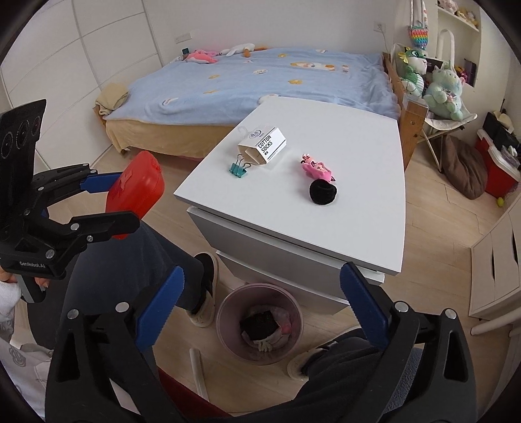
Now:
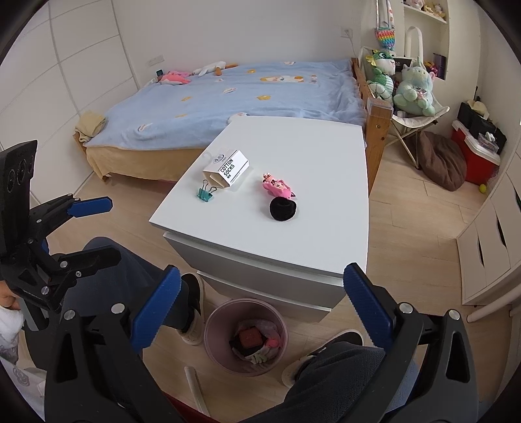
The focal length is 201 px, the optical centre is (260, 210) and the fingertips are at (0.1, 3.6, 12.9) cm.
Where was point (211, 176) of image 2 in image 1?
[247, 151]
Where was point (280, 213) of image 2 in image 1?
[320, 197]
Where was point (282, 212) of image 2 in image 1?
[323, 195]
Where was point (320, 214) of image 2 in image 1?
[360, 202]
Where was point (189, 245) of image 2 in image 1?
[214, 222]
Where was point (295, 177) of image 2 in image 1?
[332, 162]
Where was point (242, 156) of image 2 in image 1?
[280, 134]
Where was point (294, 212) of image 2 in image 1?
[334, 197]
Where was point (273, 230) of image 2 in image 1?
[311, 213]
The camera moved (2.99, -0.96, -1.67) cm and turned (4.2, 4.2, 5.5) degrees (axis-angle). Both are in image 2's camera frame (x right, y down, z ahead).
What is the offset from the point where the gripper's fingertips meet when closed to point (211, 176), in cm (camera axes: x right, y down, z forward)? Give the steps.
Match in image 1: (247, 151)
Lens distortion: small
With the camera's turn undone = (247, 151) rotated by (-4.2, -4.2, -5.5) degrees = (228, 168)
Disparity in x = 228 − 211 = 17 px
Pixels from centre = 228 − 260 = -32 px
Depth = (focal length × move right − pixels from centre × move ahead) / disparity = (201 × 2.99 − (-32) × (-1.67)) / 17 = (600.99 − 53.44) / 17 = 547.55 / 17 = 32.2 cm
Right of the camera ≈ -8.0 cm
Down from the camera ≈ -5.7 cm
Offset = (right, down, depth) − fingertips = (-8.0, -5.7, 32.2) − (0.1, 3.6, 12.9) = (-8.1, -9.3, 19.3) cm
Would closing now pinch that exact spot? no
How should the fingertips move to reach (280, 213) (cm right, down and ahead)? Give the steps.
Match in image 1: (320, 197)
Lens distortion: too large to triangulate
Depth by eye ≈ 27.1 cm
Right of the camera = (x − centre x) × depth / focal length = (280 − 260) × 27.1 / 201 = 2.7 cm
Down from the camera = (y − centre y) × depth / focal length = (213 − 210) × 27.1 / 201 = 0.4 cm
Offset = (right, down, depth) − fingertips = (2.7, 0.4, 27.1) − (0.1, 3.6, 12.9) = (2.6, -3.2, 14.2) cm
Would closing now pinch that exact spot? no
